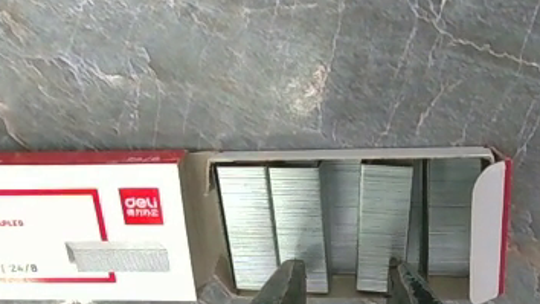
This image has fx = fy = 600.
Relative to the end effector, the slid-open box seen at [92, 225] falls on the left.
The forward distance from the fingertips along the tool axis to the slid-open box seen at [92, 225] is 10 millimeters.
